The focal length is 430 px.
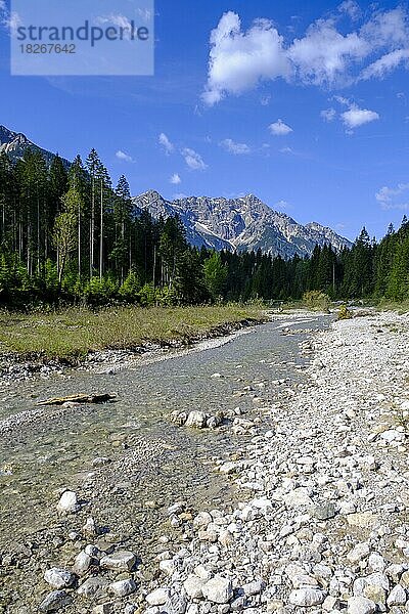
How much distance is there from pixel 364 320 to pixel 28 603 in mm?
44345

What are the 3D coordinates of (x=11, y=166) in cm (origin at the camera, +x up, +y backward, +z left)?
(2121, -6531, 2907)

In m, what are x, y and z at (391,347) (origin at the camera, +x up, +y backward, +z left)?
(-1.86, -19.98, -8.61)

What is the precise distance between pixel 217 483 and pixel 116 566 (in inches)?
85.7

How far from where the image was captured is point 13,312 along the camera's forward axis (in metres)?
31.0

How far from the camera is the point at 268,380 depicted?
13.8m

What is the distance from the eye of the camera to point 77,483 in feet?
20.5

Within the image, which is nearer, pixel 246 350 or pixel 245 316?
pixel 246 350

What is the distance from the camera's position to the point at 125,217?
234ft

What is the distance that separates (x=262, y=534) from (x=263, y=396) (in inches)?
272

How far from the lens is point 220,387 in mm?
12836

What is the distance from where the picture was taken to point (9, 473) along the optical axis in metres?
6.59

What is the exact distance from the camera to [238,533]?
185 inches

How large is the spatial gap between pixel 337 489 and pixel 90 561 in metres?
3.04

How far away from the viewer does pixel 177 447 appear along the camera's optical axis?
7684 millimetres

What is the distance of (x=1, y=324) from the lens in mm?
23969

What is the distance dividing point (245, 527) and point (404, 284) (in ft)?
264

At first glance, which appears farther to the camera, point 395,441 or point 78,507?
point 395,441

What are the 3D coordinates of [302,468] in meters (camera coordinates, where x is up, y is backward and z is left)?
(-2.32, -6.23, -1.41)

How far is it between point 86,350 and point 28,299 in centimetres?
2126

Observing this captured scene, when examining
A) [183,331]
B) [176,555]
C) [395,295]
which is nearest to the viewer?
[176,555]

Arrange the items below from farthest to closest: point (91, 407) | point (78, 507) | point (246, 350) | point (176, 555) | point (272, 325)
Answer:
point (272, 325)
point (246, 350)
point (91, 407)
point (78, 507)
point (176, 555)

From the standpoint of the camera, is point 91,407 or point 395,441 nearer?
point 395,441
